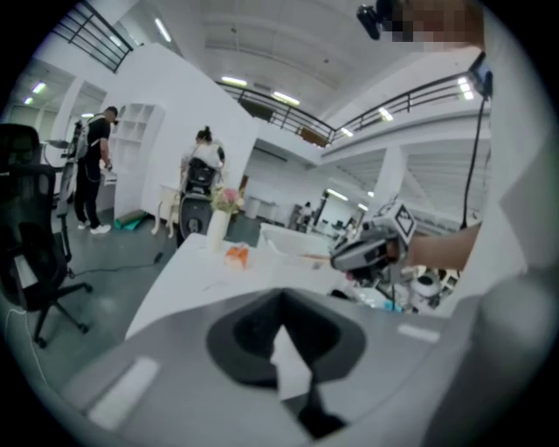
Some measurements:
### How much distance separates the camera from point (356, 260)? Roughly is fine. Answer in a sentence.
The distance from the camera to point (356, 260) is 20 centimetres.

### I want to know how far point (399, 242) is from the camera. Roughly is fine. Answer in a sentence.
Point (399, 242) sits 19 centimetres from the camera.

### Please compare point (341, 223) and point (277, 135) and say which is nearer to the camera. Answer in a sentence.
Depth-wise, of point (341, 223) and point (277, 135), the nearer is point (277, 135).

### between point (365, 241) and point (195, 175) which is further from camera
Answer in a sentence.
Between point (365, 241) and point (195, 175), the more distant from the lens is point (195, 175).

